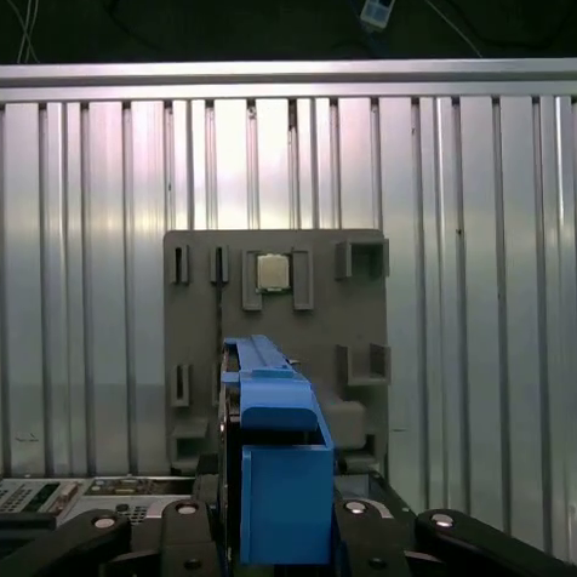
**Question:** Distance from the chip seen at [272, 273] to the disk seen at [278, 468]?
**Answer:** roughly 338 millimeters

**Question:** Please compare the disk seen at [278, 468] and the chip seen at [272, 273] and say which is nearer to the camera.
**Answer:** That would be the disk.

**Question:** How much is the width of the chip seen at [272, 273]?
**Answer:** Around 29 millimeters across.

